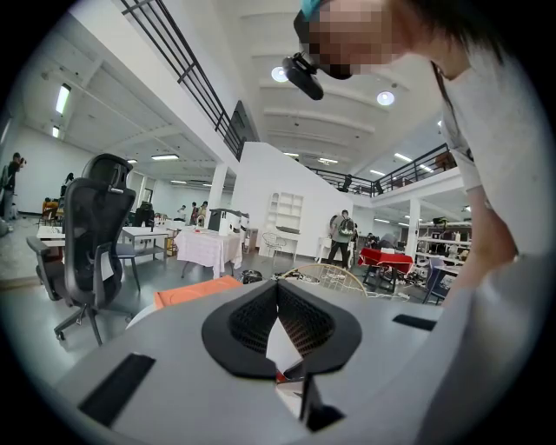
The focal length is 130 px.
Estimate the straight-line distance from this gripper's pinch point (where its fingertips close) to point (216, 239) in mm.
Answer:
1456

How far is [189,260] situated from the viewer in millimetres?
1361

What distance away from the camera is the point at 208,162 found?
388.2 cm

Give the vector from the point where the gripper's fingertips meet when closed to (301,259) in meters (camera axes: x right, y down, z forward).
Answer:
(0.744, 1.192, 3.856)

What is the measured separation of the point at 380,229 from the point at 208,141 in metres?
7.57

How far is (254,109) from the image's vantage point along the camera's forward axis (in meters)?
4.08

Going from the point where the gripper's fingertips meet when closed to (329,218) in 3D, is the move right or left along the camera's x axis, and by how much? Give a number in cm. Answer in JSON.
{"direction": "right", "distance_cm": 165.6}

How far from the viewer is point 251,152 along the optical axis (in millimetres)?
4219

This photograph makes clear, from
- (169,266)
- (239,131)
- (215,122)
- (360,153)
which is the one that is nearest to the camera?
(169,266)

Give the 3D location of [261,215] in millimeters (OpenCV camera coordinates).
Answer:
(-474, -122, 4059)

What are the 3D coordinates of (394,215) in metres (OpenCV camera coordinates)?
(5.888, -0.193, 5.238)

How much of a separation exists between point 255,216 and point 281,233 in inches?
38.21

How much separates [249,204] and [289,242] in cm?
174.6

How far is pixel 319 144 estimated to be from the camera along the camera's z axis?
582.2 cm

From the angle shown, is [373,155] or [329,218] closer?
[329,218]

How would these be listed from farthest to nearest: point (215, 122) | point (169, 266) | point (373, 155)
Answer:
point (373, 155), point (215, 122), point (169, 266)

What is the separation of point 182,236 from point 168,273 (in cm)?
70.1

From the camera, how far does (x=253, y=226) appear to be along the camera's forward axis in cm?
405.3

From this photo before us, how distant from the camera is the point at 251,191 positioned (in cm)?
412.5

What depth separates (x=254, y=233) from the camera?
3829mm

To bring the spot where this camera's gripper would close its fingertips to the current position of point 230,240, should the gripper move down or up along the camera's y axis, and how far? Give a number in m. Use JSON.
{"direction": "down", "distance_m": 0.212}

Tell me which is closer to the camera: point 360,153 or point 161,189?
point 161,189

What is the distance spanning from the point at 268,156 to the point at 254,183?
1.08m

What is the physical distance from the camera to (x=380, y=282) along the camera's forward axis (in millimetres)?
2339

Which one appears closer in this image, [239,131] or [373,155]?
[239,131]

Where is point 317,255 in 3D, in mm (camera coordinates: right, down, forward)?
(1263, 1131, 3903)

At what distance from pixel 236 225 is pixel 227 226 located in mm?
1195
